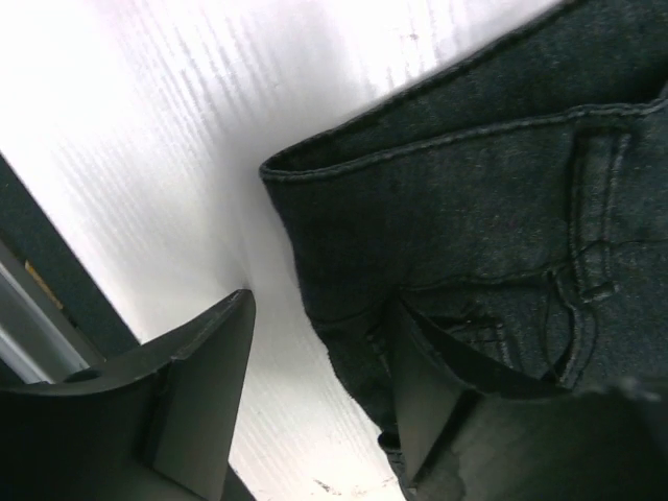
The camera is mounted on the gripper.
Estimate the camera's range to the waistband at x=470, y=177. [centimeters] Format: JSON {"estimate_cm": 12.0}
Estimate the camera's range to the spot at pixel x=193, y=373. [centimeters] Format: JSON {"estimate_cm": 8.9}
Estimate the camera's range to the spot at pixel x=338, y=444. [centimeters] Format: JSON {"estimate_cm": 18.5}
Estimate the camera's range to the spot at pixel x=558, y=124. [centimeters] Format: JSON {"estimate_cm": 11.2}
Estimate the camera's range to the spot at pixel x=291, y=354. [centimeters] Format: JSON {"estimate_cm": 16.1}
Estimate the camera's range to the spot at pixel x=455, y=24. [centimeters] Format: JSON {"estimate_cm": 11.1}
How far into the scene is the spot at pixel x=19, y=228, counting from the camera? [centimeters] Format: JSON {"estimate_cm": 13.5}
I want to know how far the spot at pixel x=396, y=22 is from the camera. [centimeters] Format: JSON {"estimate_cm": 11.0}
